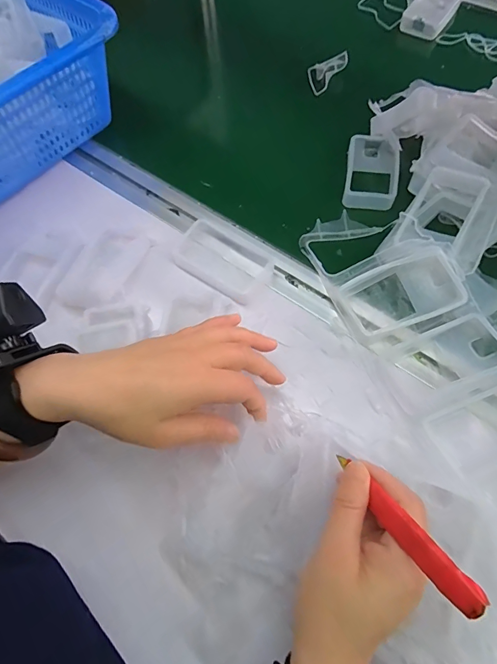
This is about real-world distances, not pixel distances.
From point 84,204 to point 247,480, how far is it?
34.0 cm

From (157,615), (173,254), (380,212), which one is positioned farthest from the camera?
(380,212)

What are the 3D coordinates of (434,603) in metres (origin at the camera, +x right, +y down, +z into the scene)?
(0.127, 0.185, 0.270)

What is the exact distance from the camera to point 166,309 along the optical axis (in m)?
0.376

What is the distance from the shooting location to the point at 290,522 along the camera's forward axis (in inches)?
10.91

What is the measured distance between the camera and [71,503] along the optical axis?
1.000 ft

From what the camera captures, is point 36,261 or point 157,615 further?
point 36,261

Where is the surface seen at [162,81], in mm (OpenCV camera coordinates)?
(-223, -652, 1023)

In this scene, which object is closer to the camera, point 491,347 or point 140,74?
point 491,347

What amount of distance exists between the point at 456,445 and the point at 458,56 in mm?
563

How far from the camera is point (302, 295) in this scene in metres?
0.385

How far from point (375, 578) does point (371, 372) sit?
164mm

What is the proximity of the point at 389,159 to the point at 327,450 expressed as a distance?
0.361 meters

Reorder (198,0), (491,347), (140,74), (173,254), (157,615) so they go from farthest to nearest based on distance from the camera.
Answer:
(140,74), (198,0), (173,254), (491,347), (157,615)

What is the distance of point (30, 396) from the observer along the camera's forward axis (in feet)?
0.770

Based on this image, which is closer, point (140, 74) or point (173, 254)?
point (173, 254)

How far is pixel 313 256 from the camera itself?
40.0cm

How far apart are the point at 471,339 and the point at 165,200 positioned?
0.346 m

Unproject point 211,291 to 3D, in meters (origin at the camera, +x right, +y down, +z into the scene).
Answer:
(-0.036, -0.040, 0.382)

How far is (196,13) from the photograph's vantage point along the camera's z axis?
0.911 m

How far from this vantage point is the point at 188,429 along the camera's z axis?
0.256m

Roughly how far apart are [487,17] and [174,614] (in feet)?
2.713

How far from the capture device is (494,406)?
330 millimetres
